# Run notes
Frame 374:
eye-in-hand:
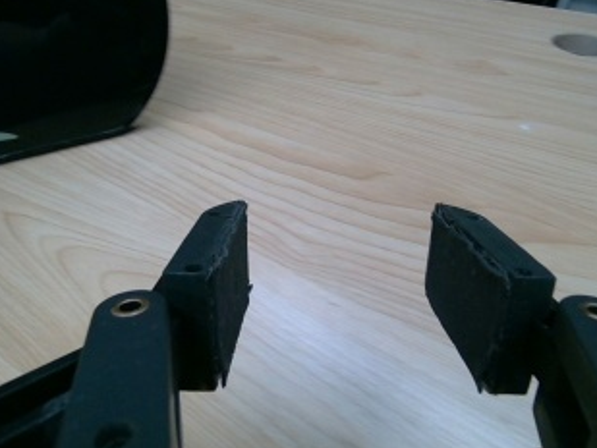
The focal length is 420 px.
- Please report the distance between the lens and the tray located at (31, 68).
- I'd say 21.2 centimeters.
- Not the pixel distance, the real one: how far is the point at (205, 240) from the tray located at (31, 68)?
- approx 19.1 centimeters
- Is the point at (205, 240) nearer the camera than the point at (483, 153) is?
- yes
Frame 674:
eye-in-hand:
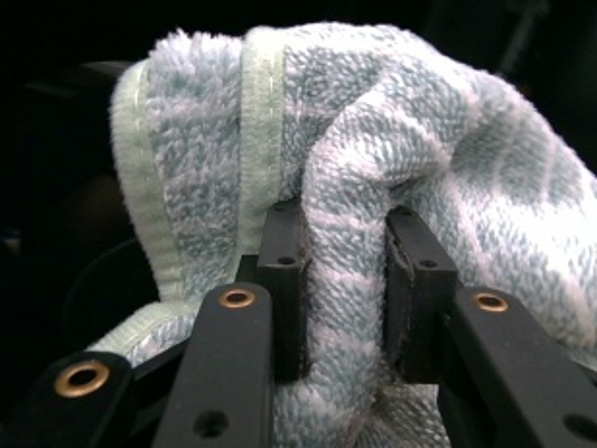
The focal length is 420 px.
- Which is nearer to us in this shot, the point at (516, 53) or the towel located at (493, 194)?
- The towel located at (493, 194), I think.
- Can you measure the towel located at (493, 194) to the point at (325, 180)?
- That's roughly 4.6 centimeters.
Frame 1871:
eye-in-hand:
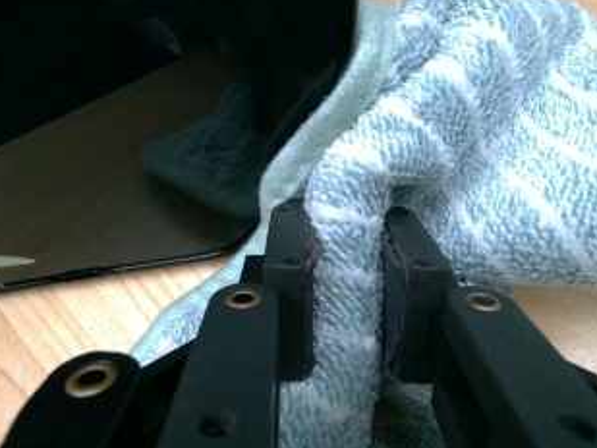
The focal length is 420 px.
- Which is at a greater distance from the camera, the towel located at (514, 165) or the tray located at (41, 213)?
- The tray, by depth.
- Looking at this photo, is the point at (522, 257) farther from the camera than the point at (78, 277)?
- no
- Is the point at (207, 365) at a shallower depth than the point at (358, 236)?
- yes
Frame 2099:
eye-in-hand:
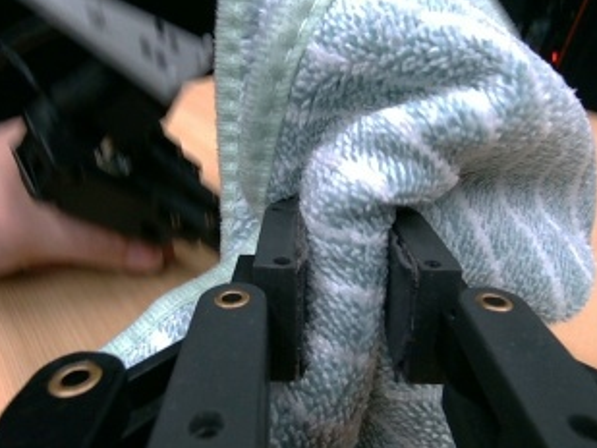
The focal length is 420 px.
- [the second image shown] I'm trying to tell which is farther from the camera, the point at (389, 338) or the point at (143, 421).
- I think the point at (389, 338).
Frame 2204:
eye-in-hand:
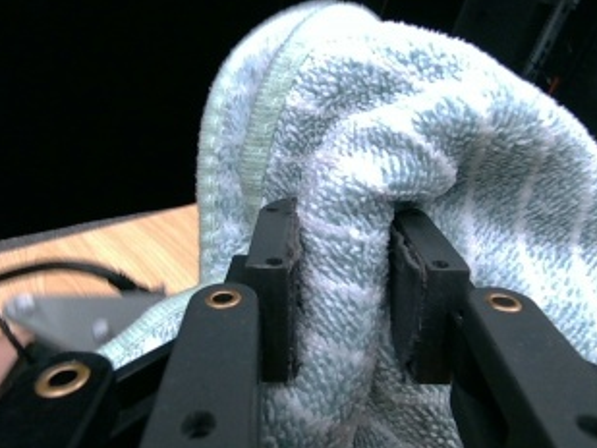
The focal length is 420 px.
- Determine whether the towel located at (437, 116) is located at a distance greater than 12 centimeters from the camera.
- no
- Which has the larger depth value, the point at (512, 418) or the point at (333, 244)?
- It would be the point at (333, 244).
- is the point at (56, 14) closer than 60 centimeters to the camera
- no
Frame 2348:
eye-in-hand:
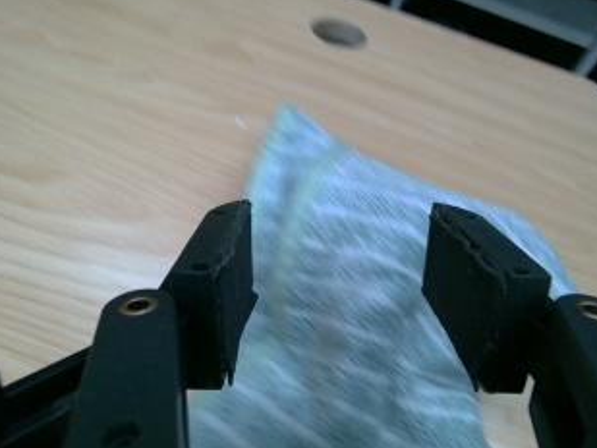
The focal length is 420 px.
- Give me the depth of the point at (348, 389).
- 16.4 centimeters from the camera.
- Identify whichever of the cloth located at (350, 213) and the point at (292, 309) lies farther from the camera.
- My answer is the cloth located at (350, 213).
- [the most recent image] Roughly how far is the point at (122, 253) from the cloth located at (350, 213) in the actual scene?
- It comes to 11.0 centimeters.
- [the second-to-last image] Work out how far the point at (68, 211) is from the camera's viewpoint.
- The depth is 108.0 centimeters.
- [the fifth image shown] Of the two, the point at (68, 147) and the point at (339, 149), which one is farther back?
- The farther one is the point at (68, 147).
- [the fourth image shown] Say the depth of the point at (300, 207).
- I'd say 10.0 centimeters.
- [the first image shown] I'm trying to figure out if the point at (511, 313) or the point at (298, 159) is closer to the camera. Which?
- The point at (511, 313), by the look of it.
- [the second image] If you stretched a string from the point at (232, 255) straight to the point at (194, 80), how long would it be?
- 4.2 centimeters
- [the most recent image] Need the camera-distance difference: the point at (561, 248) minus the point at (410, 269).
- It's 4.4 centimeters farther away.
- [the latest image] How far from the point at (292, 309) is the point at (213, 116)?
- Close to 13.9 centimeters.
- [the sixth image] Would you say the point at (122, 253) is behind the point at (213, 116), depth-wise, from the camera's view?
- no
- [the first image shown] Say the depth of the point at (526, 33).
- It's roughly 36.1 centimeters from the lens.
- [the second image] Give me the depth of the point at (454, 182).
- Maybe 10.2 centimeters.
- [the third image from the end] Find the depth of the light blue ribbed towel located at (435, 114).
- About 8.9 centimeters.
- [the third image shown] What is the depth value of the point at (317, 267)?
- It's about 9.0 centimeters away.
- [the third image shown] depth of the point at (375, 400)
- Looks like 9.0 centimeters.
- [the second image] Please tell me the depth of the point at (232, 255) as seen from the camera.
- Close to 10.3 centimeters.
